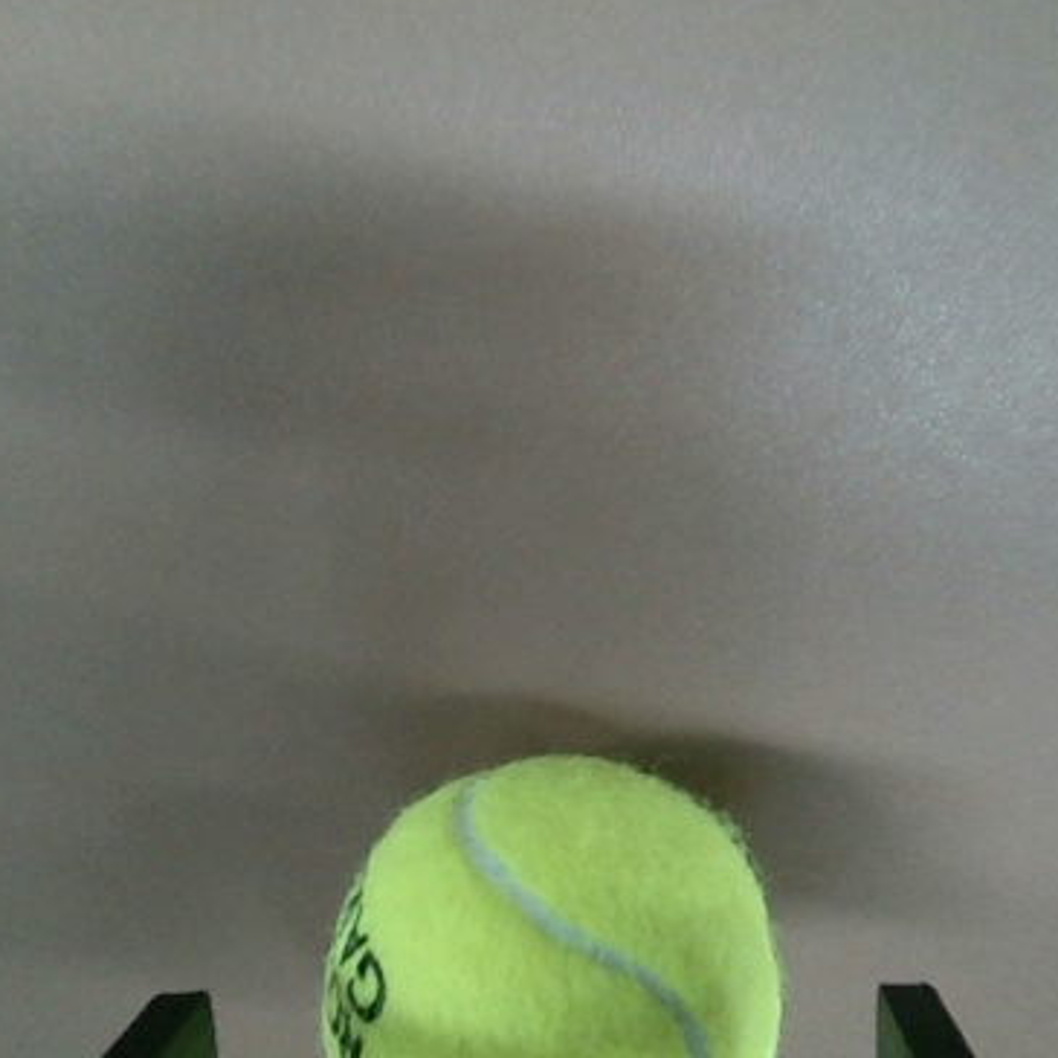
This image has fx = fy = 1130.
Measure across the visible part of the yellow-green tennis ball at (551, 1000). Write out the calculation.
Real size ~ 6.5 cm
Edge pixels: (324, 1043), (774, 959)
Apparent size = sqrt((774 - 324)**2 + (1043 - 959)**2) = 458 px
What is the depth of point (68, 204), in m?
0.17
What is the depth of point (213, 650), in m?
0.19
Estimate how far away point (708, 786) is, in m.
0.19
